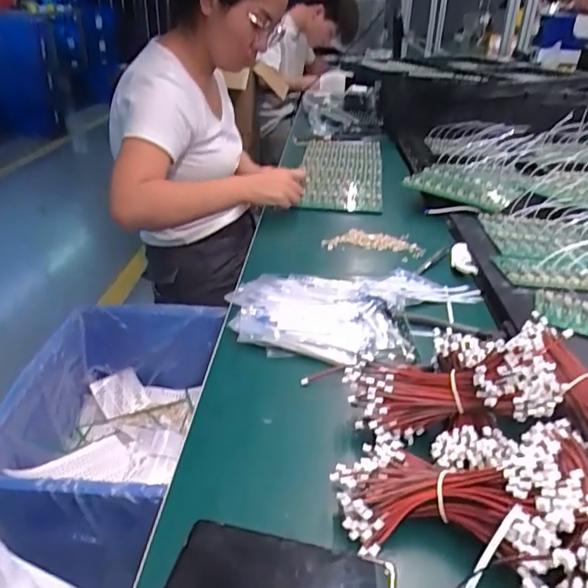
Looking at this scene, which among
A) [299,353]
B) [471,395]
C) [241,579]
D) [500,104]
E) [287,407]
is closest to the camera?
[241,579]

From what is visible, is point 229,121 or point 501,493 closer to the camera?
point 501,493

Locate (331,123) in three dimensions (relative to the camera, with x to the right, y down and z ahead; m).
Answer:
(0.101, -0.469, 1.405)

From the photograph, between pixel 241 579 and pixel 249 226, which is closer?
pixel 241 579

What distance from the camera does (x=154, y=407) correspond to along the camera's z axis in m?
0.94

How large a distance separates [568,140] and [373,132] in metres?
0.49

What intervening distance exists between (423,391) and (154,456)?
51.8 cm

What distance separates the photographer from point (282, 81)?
155.3 centimetres

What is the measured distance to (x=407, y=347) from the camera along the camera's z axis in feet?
1.93

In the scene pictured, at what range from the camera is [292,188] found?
90.4cm

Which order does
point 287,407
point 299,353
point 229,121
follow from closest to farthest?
1. point 287,407
2. point 299,353
3. point 229,121

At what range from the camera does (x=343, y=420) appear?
0.51 m

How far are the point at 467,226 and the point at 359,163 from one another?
1.274 feet

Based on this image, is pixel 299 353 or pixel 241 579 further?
pixel 299 353

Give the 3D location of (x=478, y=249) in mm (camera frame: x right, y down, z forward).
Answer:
(294, -72, 816)

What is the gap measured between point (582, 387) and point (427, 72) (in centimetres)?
115.9

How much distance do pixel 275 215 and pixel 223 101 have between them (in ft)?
0.98

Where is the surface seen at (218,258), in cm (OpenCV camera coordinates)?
(-15.7, -7.4, 106.3)

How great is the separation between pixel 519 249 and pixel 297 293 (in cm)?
35.5

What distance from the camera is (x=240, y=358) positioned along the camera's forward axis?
0.58 meters

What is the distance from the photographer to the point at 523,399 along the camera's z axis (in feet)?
1.41

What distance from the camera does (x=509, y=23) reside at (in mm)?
2142

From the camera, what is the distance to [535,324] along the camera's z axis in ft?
1.63
